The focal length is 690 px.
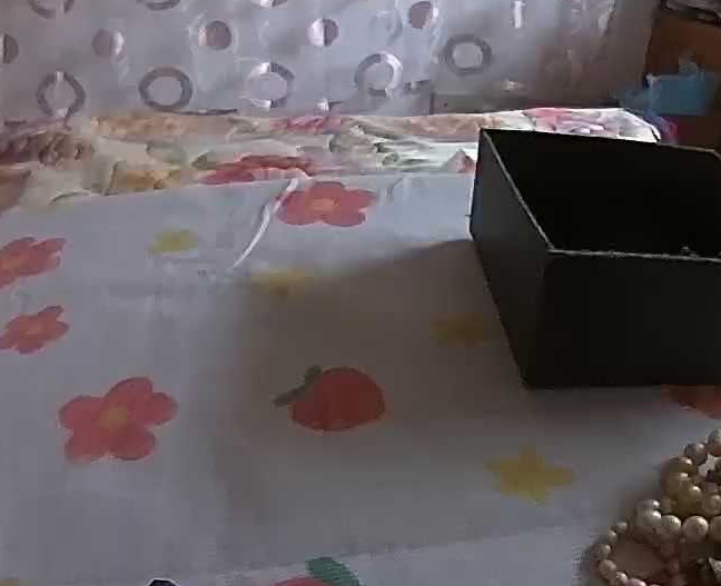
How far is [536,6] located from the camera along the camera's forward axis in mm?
1959

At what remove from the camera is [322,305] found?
283 mm

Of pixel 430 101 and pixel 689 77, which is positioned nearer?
pixel 689 77

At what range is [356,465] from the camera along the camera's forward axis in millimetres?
206

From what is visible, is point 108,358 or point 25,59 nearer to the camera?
point 108,358

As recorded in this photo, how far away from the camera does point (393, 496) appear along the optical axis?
19.4cm

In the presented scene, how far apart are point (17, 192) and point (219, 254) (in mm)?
837

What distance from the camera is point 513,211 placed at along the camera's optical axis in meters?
0.249

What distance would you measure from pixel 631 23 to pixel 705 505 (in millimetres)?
2235

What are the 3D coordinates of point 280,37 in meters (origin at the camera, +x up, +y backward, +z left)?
(0.758, -1.922, 0.251)

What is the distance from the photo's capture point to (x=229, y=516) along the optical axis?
18.7cm

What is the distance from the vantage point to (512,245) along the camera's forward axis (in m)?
0.253

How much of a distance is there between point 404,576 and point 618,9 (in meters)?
2.238

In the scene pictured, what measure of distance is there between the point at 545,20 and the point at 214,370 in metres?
2.050

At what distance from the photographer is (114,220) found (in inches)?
14.11

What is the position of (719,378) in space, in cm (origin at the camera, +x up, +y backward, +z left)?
(-3.0, -23.6, -13.7)

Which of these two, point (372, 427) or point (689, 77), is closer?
point (372, 427)

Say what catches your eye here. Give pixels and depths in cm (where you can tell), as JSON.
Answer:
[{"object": "black open box", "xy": [650, 277], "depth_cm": 21.0}, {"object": "folded quilt", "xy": [288, 143], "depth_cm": 124.2}, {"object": "pearl necklace", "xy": [689, 538]}]
